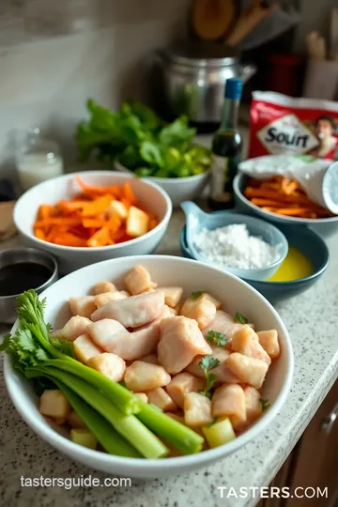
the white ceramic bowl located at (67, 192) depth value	101 cm.
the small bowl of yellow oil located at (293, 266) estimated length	18 cm.
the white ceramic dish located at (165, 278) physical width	29 cm.
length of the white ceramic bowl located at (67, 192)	20 cm.
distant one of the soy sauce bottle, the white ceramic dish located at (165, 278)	The soy sauce bottle.
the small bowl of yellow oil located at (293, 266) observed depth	96 cm.
